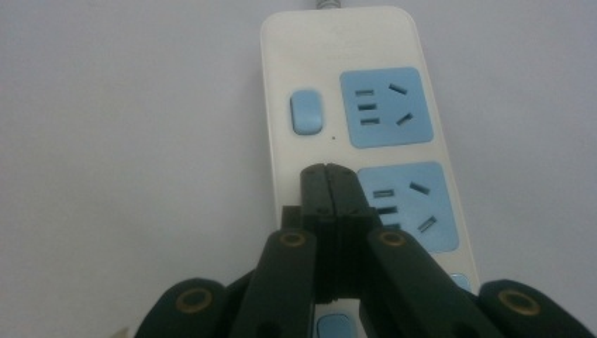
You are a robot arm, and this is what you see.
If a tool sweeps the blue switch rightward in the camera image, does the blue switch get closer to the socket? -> yes
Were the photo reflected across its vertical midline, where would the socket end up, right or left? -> left
